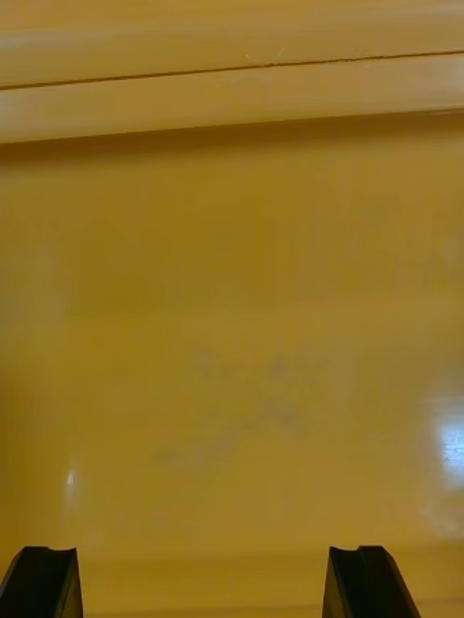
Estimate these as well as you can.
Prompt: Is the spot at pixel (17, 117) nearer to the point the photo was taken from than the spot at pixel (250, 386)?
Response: Yes

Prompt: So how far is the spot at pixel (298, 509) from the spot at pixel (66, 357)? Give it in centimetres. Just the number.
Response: 14.4

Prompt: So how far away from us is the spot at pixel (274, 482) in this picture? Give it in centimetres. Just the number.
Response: 28.9

